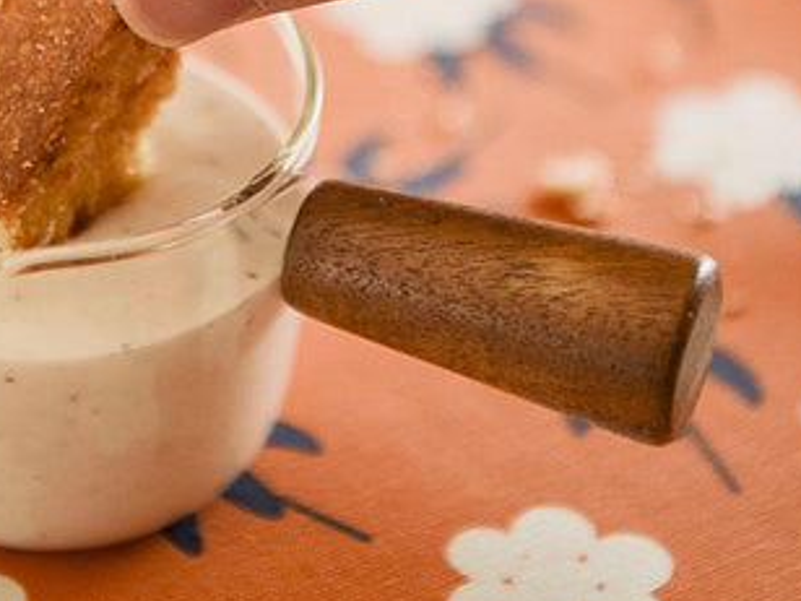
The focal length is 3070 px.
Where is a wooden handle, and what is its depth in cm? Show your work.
Location: (511, 303)
Edge pixels: (292, 240), (708, 360)
Size in pixels = √((708 − 292)² + (360 − 240)²) = 433 px
Actual size ≈ 5.0 cm
Distance = focal length × actual size ÷ size in pixels = 3070 × 5.0 ÷ 433 = 35.5 cm
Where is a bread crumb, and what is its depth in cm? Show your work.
Location: (576, 188)
Edge pixels: (531, 193), (612, 186)
Size in pixels = √((612 − 531)² + (193 − 186)²) = 81 px
Actual size ≈ 1.1 cm
Distance = focal length × actual size ÷ size in pixels = 3070 × 1.1 ÷ 81 = 41.7 cm
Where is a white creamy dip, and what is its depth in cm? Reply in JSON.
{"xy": [61, 342], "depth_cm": 35.7}
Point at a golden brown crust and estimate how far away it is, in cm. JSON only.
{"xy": [50, 71], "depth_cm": 36.6}
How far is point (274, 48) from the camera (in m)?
0.402
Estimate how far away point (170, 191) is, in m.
0.385
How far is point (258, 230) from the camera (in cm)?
36.7
